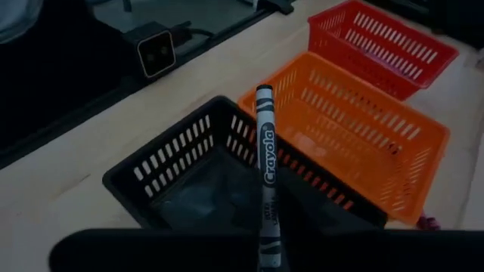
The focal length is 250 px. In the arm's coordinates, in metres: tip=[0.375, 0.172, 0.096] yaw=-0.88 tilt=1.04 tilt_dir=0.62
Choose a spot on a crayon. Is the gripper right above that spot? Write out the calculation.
Crayon: at (265, 170)
Going straight down, the gripper lands at: (268, 178)
Gap right in the picture ≈ -0.003 m
Gap up in the picture ≈ -0.002 m
Picture right, in the arm's axes = (cos(yaw), sin(yaw)) = (cos(-0.88), sin(-0.88)) = (0.637, -0.771)
Picture up, in the arm's axes = (-sin(yaw), cos(yaw)) = (0.771, 0.637)
Move = gap right × picture right + gap up × picture up = -0.003 × (0.637, -0.771) + (-0.002) × (0.771, 0.637) = (-0.003, 0.001) m
New position = tip + move = (0.375, 0.172) + (-0.003, 0.001) = (0.372, 0.173) m
Distance to move = √((-0.003)² + 0.001²) = 0.003 m
Lined up (within 0.02 m)? 0.003 < 0.02, so yes
